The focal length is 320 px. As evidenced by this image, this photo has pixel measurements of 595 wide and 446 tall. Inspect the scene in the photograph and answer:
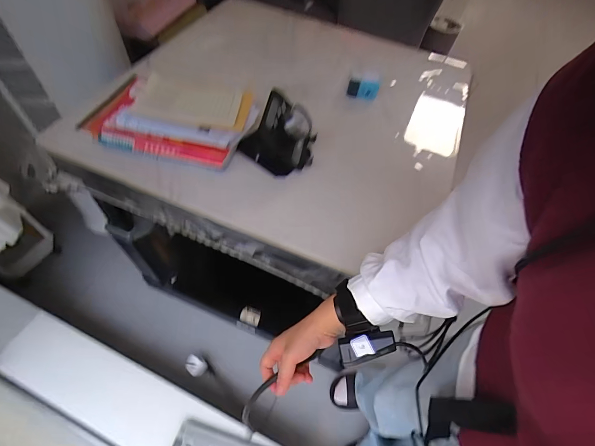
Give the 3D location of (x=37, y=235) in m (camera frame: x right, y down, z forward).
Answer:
(-0.906, 0.044, 1.107)

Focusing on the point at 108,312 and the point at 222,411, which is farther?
the point at 108,312

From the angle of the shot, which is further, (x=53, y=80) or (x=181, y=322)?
(x=181, y=322)

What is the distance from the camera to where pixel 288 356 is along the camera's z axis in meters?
0.406

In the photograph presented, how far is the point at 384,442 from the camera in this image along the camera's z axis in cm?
80.8

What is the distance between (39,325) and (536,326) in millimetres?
1172

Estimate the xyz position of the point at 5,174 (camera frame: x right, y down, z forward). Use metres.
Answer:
(-0.930, -0.156, 1.011)

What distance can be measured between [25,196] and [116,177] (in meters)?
0.777

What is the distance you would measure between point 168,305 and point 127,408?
59.4 centimetres

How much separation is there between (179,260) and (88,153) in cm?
50.6

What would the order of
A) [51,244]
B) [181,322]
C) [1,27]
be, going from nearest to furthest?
[1,27]
[51,244]
[181,322]

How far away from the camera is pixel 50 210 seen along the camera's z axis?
1.146 metres

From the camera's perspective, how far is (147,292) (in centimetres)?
139.0

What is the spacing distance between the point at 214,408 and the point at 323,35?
1230 mm

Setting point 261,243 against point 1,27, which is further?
point 1,27

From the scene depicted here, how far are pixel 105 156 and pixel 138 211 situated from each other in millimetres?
126

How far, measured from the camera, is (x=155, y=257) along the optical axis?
99.4 cm

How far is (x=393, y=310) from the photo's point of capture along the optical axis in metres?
0.381

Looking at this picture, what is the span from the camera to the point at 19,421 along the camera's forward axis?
84.3 cm

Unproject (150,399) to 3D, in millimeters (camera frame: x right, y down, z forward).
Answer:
(-402, 483, 868)

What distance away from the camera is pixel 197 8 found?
4.501ft

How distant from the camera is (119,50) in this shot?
88.6cm

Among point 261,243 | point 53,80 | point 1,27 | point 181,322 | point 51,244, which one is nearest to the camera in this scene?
point 261,243
